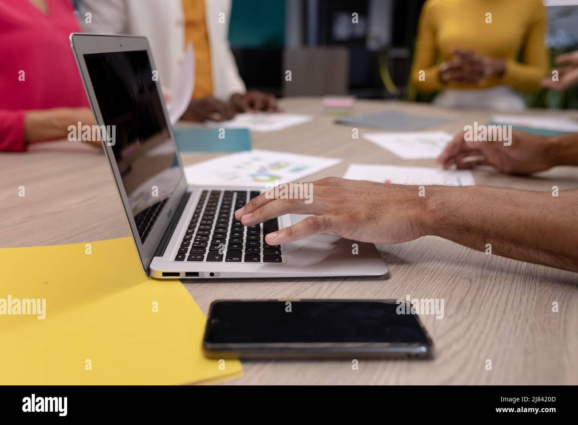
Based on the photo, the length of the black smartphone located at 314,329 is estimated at 16 cm.
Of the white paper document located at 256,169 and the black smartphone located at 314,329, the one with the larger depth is the white paper document.
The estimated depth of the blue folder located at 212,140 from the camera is 102 cm.
